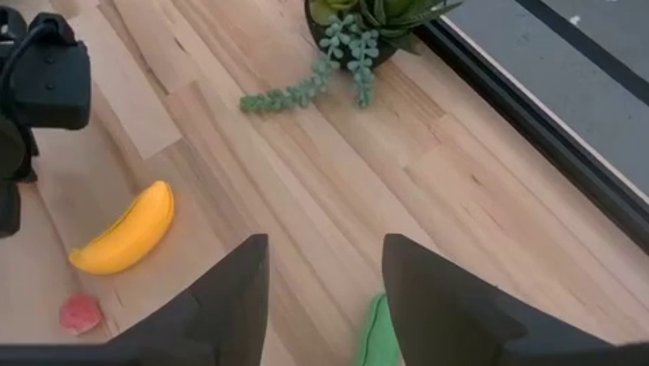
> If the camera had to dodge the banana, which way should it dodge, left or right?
right
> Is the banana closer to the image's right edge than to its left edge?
no
